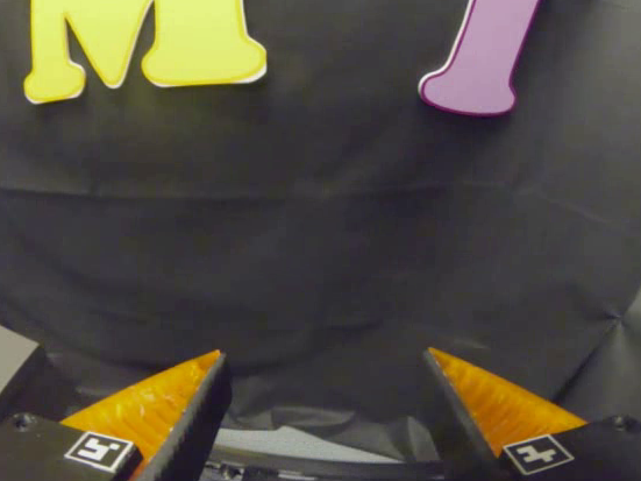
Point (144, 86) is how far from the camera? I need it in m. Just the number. 0.385
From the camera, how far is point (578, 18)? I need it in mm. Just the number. 315
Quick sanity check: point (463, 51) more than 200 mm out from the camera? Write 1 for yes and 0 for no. 1
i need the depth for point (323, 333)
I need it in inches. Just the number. 26.5
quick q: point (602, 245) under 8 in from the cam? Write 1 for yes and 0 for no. 0
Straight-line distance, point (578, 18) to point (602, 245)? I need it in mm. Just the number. 382
